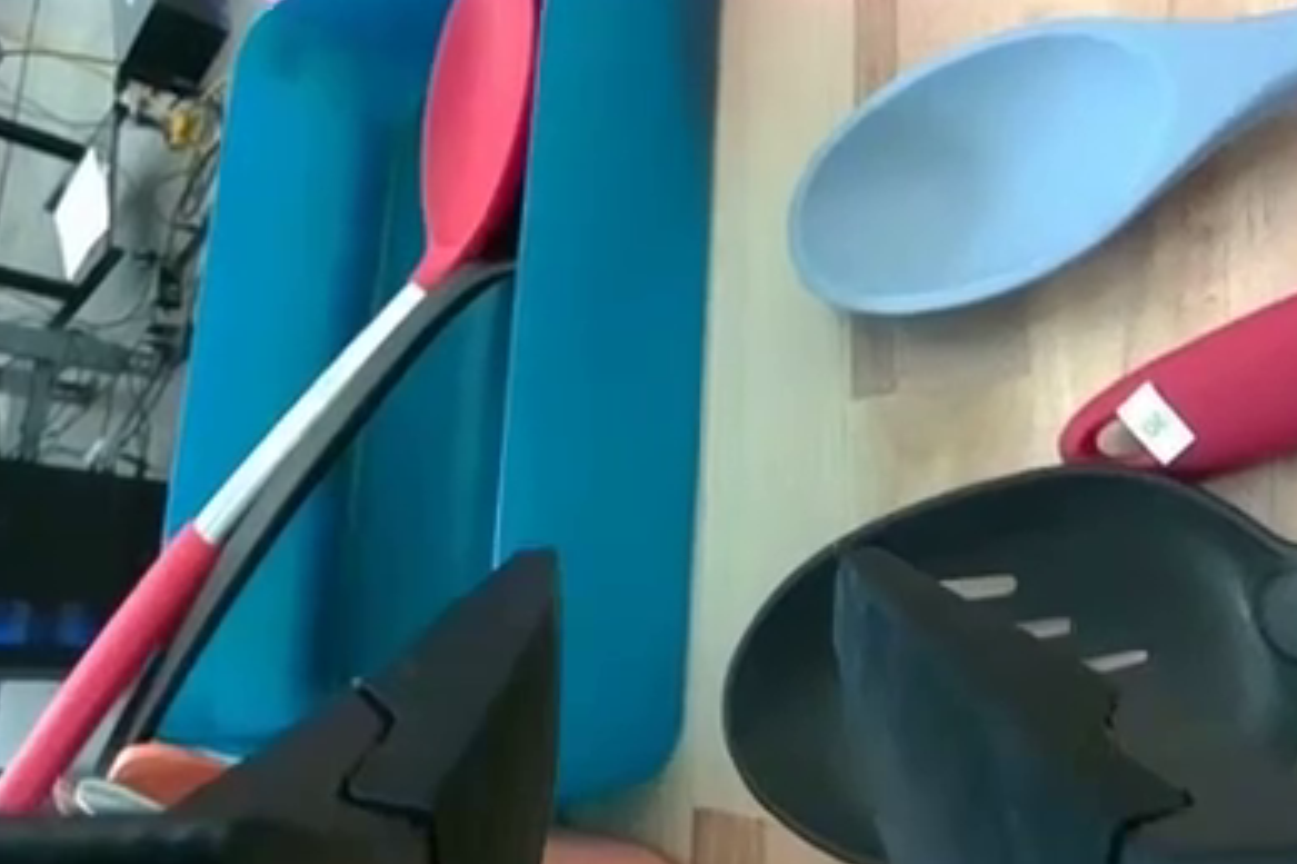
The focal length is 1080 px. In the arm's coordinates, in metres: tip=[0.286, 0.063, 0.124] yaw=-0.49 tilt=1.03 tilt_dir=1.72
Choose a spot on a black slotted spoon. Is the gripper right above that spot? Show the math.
Black slotted spoon: at (1228, 615)
Where the gripper would land: (1165, 713)
Error right in the image ≈ 0.017 m
Error up in the image ≈ 0.013 m
Image right, in the arm's axes = (cos(yaw), sin(yaw)) = (cos(-0.49), sin(-0.49)) = (0.882, -0.471)
Image up, in the arm's axes = (-sin(yaw), cos(yaw)) = (0.471, 0.882)
Move = error right × image right + error up × image up = 0.017 × (0.882, -0.471) + 0.013 × (0.471, 0.882) = (0.021, 0.003) m
Target = tip + move = (0.286, 0.063) + (0.021, 0.003) = (0.307, 0.066) m
Length of the move = √(0.021² + 0.003²) = 0.021 m
Lined up (within 0.02 m)? 0.021 ≥ 0.02, so no
